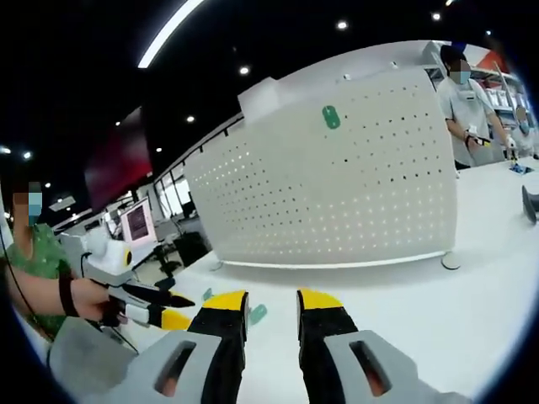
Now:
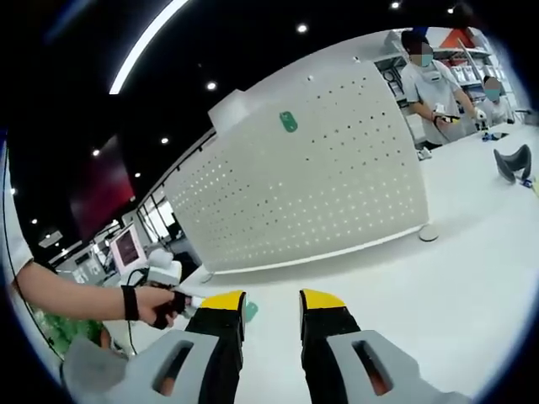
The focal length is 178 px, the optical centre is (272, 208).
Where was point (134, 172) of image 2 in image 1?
[155, 147]
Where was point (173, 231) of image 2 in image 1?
[187, 210]
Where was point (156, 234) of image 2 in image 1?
[169, 210]
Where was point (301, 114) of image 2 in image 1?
[344, 112]
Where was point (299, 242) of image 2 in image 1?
[321, 248]
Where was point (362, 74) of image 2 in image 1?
[414, 81]
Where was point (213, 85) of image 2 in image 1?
[246, 70]
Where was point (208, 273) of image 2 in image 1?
[218, 262]
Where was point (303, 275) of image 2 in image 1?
[320, 283]
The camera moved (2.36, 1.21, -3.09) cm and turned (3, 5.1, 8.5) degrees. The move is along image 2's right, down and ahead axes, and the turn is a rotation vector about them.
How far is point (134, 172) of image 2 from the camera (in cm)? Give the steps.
In image 1: (155, 147)
Lens distortion: too large to triangulate
Depth by eye ≈ 360.4 cm
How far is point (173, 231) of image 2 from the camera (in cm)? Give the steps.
In image 1: (187, 210)
Lens distortion: too large to triangulate
Depth by eye ≈ 271.3 cm
